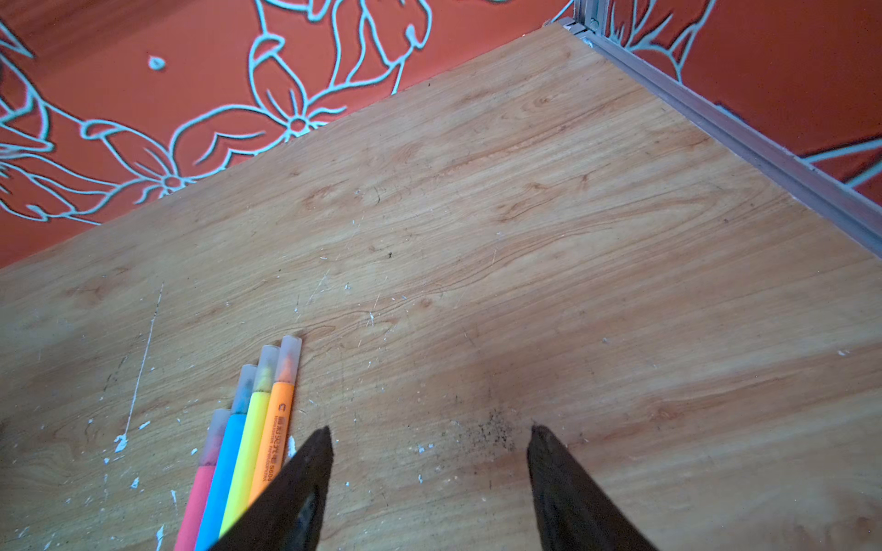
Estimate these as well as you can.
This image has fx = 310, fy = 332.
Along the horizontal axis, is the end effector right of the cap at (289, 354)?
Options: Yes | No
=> Yes
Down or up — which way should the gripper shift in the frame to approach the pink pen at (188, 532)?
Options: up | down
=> down
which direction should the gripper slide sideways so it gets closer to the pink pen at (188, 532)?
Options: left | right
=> left
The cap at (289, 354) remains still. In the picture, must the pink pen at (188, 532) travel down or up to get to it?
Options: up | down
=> up
